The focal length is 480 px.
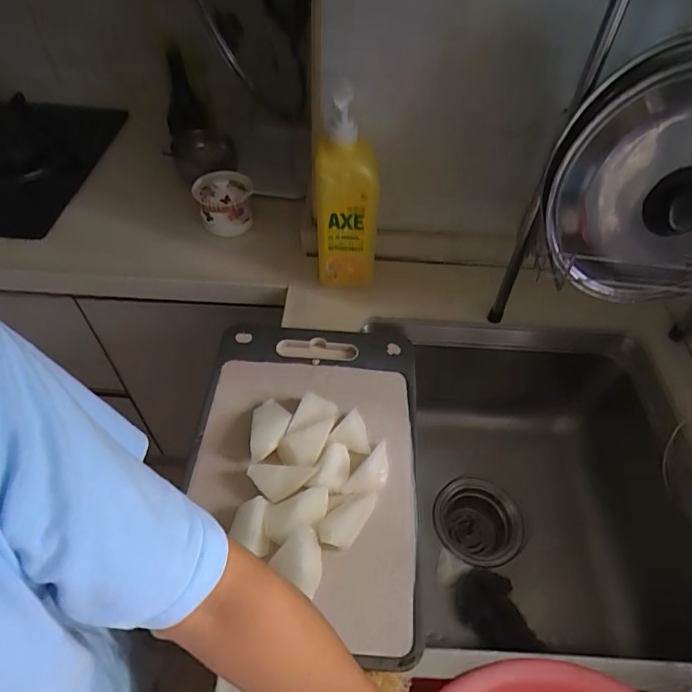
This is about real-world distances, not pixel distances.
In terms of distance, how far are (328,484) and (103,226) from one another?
2.086ft

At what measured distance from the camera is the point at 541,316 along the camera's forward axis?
2.296 ft

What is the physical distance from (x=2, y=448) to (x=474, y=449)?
768mm

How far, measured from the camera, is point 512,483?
861 millimetres

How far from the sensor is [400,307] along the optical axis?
713mm

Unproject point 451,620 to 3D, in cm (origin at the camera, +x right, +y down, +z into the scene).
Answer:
(15.0, 38.8, 67.1)

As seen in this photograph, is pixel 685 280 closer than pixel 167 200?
Yes

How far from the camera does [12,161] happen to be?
33.88 inches

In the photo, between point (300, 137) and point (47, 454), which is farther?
point (300, 137)

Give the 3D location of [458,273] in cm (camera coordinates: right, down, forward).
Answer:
(18.2, -11.7, 76.9)

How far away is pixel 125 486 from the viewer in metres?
0.243

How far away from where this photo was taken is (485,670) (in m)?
0.461

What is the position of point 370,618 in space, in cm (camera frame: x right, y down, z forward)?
(2.3, 26.0, 45.3)

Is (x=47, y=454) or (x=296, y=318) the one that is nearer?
(x=47, y=454)

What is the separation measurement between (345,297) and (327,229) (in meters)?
0.113

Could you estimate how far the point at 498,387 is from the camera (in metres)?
0.784

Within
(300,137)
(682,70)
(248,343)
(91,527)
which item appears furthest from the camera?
(300,137)

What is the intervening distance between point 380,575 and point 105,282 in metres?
0.612

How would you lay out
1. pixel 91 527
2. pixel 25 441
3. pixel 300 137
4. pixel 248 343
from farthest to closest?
pixel 300 137, pixel 248 343, pixel 91 527, pixel 25 441

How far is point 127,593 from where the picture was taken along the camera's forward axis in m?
0.243

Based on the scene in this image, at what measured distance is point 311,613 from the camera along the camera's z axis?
12.63 inches

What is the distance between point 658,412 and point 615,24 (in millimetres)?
567

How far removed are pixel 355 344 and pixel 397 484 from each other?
20.6cm
